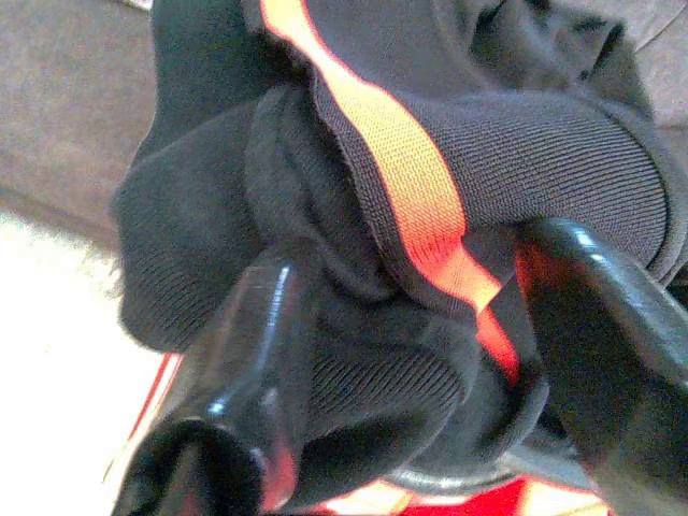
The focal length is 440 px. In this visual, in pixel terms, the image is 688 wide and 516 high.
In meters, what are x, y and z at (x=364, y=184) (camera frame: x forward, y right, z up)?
(0.094, 0.004, 0.015)

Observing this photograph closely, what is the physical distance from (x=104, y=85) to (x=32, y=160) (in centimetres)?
13.0

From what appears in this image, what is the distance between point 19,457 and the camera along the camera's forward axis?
633 millimetres

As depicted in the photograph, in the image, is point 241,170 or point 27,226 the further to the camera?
point 27,226

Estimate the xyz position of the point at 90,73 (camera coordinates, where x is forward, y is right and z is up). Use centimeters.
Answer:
(49.3, -29.2, 20.5)

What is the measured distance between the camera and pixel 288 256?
0.087 metres

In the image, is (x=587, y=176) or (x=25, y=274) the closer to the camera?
(x=587, y=176)

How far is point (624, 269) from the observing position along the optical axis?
0.228ft

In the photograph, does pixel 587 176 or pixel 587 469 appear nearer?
pixel 587 469

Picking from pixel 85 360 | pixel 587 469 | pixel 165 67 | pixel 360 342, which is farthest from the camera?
pixel 85 360

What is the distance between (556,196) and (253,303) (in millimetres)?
72

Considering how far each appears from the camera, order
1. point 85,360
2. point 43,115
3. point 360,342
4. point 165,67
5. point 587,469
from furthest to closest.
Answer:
point 85,360 > point 43,115 > point 165,67 > point 360,342 > point 587,469

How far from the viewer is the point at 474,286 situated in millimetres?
104

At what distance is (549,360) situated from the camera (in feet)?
0.278

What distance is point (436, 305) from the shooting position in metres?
0.100

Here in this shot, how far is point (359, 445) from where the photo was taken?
95 millimetres

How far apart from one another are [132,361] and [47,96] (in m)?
0.454

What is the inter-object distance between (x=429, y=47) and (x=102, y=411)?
2.490 ft

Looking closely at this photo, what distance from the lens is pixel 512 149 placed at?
0.323 ft

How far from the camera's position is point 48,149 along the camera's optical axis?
506mm

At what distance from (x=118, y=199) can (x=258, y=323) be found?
2.60 inches

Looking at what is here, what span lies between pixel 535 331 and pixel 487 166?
37 mm

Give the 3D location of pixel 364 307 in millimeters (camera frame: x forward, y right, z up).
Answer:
(101, 4, -13)
